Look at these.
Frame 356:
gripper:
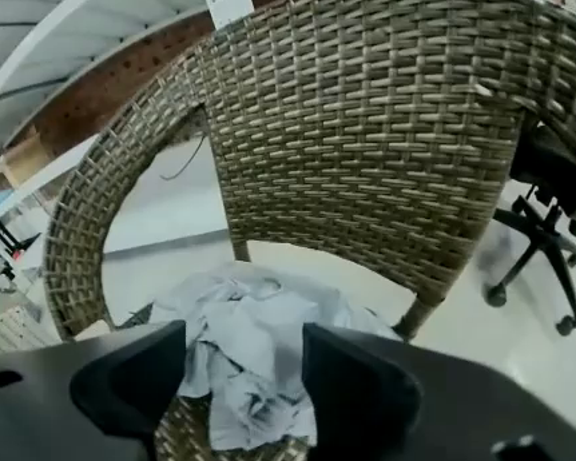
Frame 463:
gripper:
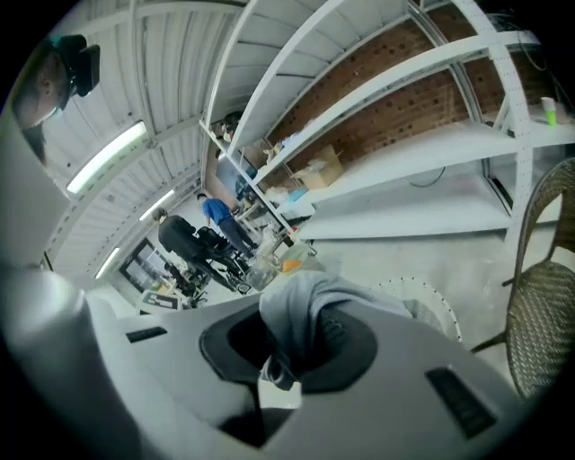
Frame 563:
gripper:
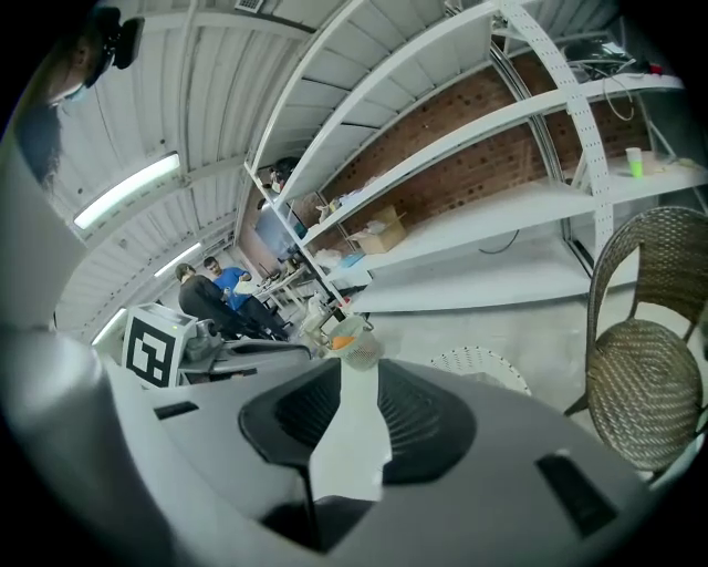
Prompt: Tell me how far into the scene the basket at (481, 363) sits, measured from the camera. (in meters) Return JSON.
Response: {"result_m": 0.48}

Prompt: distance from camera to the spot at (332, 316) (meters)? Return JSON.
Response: {"result_m": 1.80}

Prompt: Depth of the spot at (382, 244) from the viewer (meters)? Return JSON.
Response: {"result_m": 1.12}

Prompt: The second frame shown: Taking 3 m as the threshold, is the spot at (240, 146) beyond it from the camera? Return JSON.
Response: {"result": false}

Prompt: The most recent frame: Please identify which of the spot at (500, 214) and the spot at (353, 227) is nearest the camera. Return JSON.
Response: {"result": "spot at (500, 214)"}

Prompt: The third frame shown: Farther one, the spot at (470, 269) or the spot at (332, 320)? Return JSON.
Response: {"result": "spot at (332, 320)"}

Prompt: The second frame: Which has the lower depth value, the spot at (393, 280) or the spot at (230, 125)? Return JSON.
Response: {"result": "spot at (393, 280)"}

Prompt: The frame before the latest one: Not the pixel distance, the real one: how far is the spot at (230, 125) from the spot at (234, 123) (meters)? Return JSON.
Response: {"result_m": 0.04}

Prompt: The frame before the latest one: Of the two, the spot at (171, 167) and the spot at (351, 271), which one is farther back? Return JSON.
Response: {"result": "spot at (171, 167)"}

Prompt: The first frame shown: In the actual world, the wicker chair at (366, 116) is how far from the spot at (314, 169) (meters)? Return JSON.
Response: {"result_m": 0.06}

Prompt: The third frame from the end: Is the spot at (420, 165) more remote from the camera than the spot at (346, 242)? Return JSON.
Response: {"result": false}

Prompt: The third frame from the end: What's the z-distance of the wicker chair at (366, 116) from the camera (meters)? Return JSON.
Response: {"result_m": 0.15}

